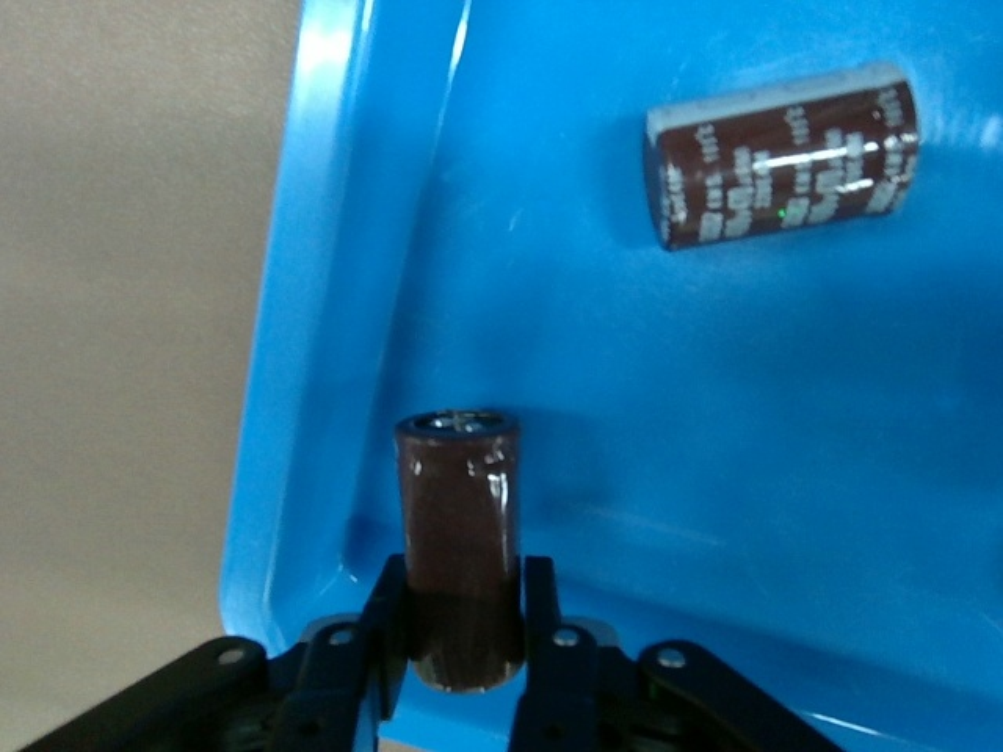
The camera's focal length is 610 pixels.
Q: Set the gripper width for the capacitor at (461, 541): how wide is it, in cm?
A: 2.6 cm
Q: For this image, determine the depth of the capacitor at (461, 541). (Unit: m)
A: 0.136 m
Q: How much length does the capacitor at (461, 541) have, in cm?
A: 6.5 cm
